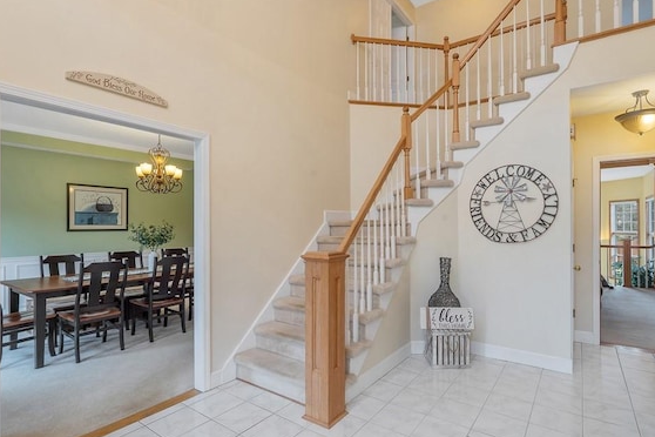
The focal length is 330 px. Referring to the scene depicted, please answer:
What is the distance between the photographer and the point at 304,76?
3.91 meters

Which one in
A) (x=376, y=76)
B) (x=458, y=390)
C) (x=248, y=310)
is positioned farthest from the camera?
(x=376, y=76)

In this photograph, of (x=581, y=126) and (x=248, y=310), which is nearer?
(x=248, y=310)

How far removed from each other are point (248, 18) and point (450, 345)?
3691 millimetres

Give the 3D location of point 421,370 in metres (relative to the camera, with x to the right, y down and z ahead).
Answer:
(0.91, 1.45, 3.13)

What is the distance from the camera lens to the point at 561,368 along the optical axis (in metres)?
3.01

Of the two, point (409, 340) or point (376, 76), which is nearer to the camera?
point (409, 340)

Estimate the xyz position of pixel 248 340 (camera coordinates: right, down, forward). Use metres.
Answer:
(-0.75, 1.16, 3.23)

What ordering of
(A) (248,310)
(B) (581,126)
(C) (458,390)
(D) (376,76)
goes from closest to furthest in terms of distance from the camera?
(C) (458,390), (A) (248,310), (B) (581,126), (D) (376,76)

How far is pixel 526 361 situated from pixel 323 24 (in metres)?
4.43

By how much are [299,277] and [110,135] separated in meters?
4.40

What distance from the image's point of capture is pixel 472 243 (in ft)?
11.6

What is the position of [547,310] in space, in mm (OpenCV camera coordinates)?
(2131, 891, 3108)

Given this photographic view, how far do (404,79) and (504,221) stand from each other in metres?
2.66

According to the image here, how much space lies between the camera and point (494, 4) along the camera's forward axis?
17.3 ft

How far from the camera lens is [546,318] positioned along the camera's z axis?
3113 millimetres

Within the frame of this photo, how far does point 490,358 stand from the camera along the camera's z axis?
3373mm

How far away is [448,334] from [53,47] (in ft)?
12.1

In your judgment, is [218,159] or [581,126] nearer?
[218,159]

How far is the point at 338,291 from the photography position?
93.1 inches

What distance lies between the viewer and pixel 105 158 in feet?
20.6

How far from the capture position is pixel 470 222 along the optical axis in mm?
3554

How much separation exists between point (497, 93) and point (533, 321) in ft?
10.8
